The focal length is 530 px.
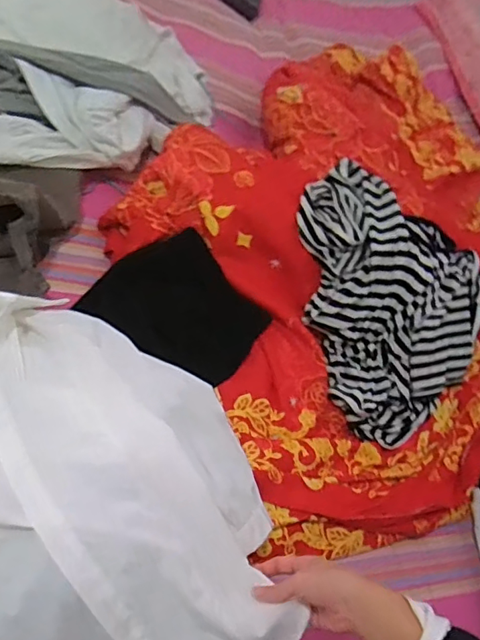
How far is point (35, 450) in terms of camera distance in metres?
0.538

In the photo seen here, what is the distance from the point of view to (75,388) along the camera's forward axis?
1.914 feet

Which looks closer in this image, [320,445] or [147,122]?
[320,445]

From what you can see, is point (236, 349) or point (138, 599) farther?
point (236, 349)

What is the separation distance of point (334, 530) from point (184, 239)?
50.6cm

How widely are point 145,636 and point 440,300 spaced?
28.56 inches

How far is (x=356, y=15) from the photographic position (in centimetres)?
177.2

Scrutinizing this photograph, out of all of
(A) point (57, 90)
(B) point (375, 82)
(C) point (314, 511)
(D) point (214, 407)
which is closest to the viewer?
(D) point (214, 407)

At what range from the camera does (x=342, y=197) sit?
0.952 metres

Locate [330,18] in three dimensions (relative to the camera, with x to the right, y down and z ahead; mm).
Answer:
(258, -849, 1786)

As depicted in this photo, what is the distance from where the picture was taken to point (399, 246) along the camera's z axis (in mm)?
936

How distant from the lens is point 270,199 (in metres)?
0.910

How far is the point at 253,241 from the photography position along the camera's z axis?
0.912m

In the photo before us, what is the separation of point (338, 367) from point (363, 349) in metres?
0.061

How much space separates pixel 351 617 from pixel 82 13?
3.653 feet

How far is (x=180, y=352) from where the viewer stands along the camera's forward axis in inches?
33.84

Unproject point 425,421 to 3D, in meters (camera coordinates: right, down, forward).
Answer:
(0.320, 0.182, 0.918)

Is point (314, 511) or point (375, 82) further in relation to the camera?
point (375, 82)

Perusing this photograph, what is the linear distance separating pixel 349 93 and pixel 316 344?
22.76 inches

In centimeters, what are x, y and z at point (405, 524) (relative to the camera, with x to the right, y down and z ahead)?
(26.8, 33.2, 81.8)

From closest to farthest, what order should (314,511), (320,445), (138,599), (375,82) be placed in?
1. (138,599)
2. (314,511)
3. (320,445)
4. (375,82)

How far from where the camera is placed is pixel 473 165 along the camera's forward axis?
126.5cm

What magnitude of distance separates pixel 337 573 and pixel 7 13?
1.119 m
